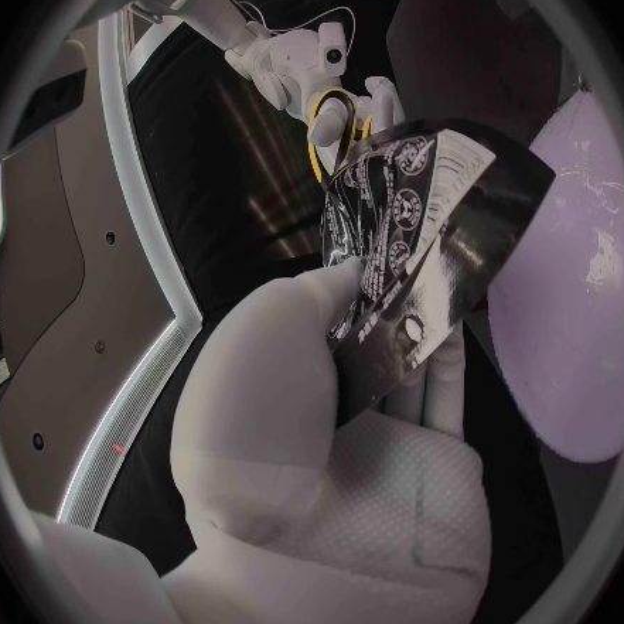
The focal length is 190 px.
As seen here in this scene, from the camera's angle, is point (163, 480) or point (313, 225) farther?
point (313, 225)

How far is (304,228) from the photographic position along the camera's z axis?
117.9 cm

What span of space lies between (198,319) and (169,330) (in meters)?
0.292

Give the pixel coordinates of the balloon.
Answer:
(582,295)

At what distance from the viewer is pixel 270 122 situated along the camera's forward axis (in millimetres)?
900

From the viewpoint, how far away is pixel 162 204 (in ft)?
3.552

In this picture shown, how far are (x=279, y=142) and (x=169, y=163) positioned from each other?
80.3cm

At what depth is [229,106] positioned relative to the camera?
86.5cm

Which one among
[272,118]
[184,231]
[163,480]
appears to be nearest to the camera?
[163,480]

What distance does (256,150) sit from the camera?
977 mm

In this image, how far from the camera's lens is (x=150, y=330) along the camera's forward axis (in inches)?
41.46

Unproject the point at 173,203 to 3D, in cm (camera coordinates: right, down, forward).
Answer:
(-99.6, -62.1, 109.1)

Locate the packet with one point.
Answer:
(412, 237)

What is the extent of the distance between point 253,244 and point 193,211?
1.612 feet

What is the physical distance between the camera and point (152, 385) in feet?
3.186

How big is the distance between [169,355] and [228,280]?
25.05 inches

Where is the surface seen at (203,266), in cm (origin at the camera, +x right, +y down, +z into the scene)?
(-83.3, -27.5, 132.4)

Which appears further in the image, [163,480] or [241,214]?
[241,214]

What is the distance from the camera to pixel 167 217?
1130 millimetres
